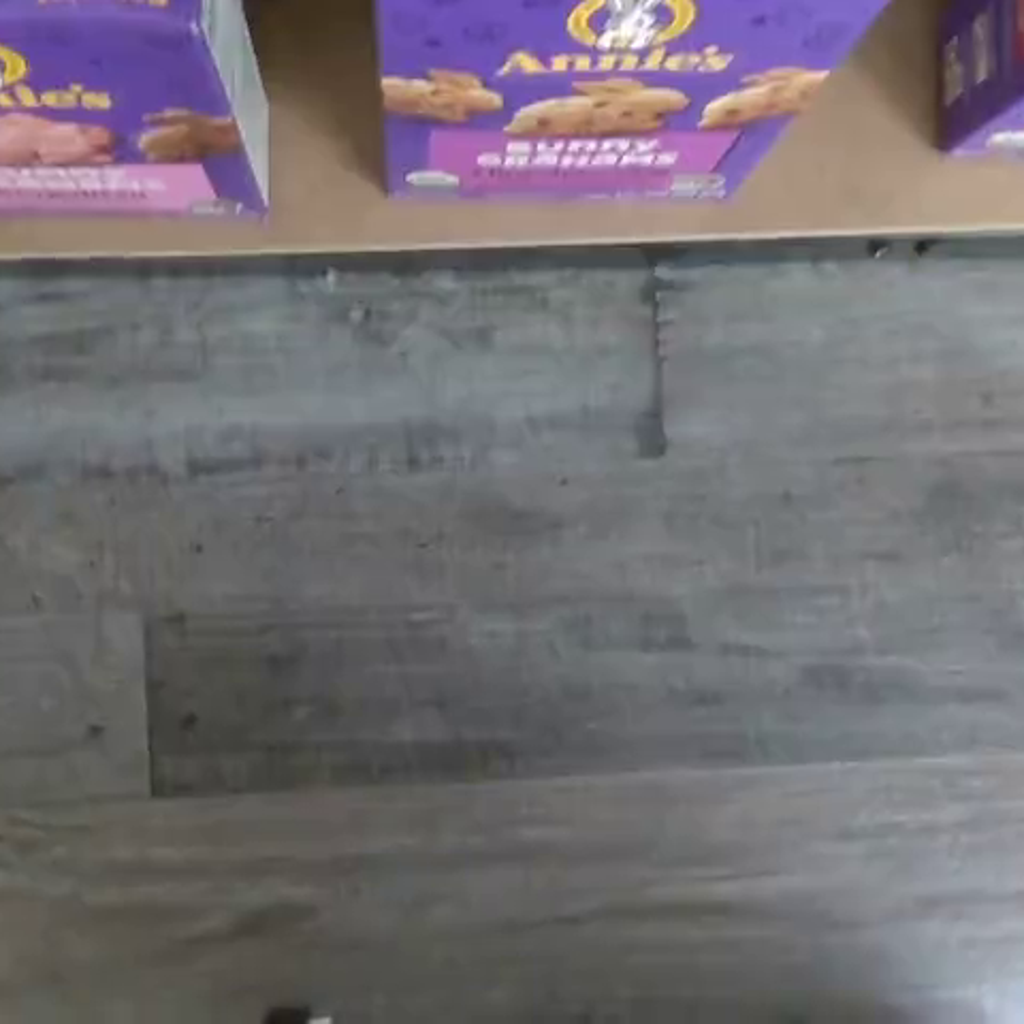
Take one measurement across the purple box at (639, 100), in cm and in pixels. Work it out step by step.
True size ≈ 13.5 cm
Endpoints: (385, 100), (811, 100)
Size in the image = 811 - 385 = 426 px
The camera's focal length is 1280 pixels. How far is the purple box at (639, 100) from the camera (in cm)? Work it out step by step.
Distance from the camera = focal length * true size / size in the image = 1280 * 13.5 / 426 = 40.6 cm
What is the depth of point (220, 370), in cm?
58.7
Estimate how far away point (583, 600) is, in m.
0.581
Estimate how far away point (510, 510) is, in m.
0.583
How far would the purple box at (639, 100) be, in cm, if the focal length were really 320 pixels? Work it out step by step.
Distance from the camera = focal length * true size / size in the image = 320 * 13.5 / 426 = 10.1 cm
